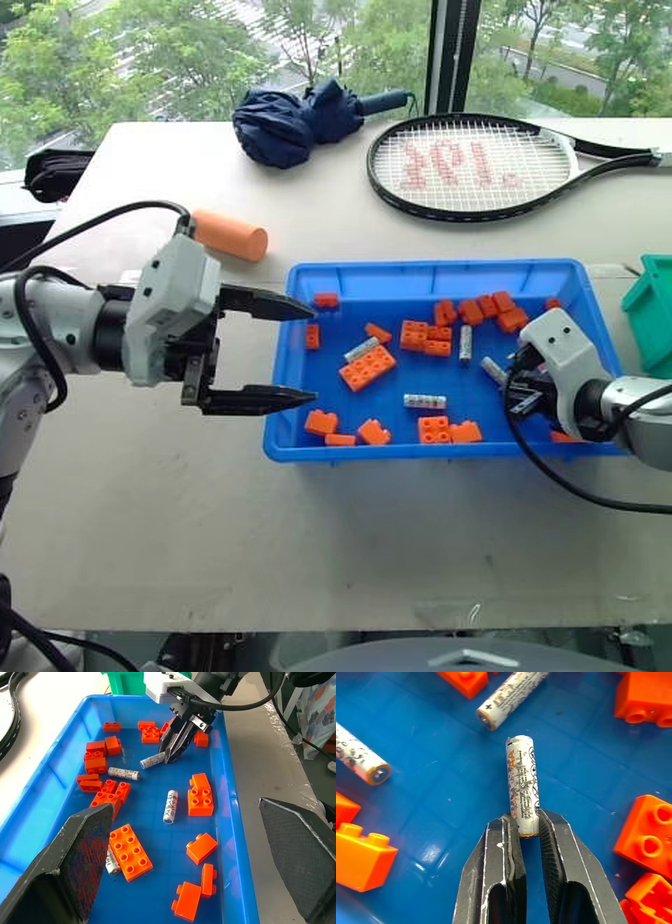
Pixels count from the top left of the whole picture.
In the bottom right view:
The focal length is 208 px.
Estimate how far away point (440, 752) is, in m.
0.118
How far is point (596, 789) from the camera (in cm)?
11.4
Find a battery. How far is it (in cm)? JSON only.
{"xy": [522, 788], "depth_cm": 9.8}
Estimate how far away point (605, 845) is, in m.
0.107
